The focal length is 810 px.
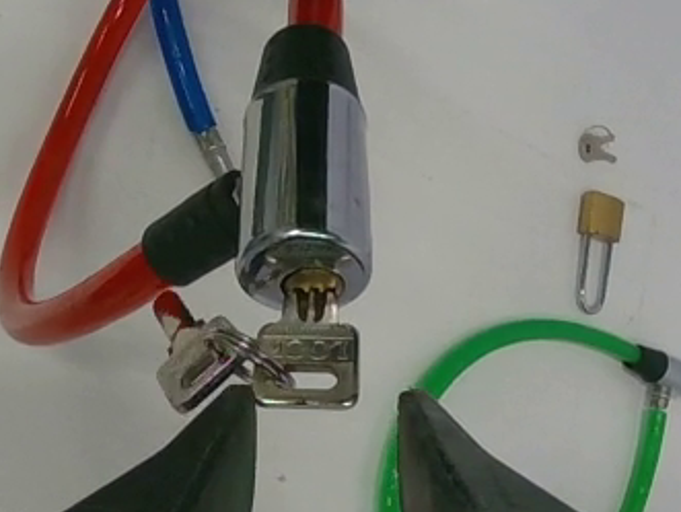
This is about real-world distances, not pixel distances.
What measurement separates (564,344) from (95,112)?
11.73 inches

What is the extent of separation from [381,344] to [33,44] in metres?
0.210

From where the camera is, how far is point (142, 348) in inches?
13.34

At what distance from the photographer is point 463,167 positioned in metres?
0.449

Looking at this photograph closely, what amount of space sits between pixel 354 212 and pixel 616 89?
42.7 cm

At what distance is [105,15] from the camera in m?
0.339

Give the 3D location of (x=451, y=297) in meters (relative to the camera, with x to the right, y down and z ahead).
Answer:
(0.060, 0.023, 0.436)

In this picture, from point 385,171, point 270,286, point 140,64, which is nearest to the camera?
point 270,286

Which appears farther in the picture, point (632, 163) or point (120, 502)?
point (632, 163)

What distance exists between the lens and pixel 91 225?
0.332 metres

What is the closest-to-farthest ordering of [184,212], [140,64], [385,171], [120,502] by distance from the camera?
1. [120,502]
2. [184,212]
3. [140,64]
4. [385,171]

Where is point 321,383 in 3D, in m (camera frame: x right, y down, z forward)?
(-0.003, 0.022, 0.139)

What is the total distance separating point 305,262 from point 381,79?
294 mm

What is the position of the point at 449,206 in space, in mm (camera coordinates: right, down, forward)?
(59, -26, 441)

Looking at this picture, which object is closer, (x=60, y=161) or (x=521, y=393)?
(x=60, y=161)

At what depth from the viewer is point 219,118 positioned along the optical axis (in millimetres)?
369

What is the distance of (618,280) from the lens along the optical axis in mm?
512

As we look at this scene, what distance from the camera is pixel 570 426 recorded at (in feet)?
1.571

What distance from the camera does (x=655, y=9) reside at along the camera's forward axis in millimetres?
557

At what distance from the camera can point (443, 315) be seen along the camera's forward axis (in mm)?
431

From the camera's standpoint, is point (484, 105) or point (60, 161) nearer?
point (60, 161)

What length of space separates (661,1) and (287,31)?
1.526 feet
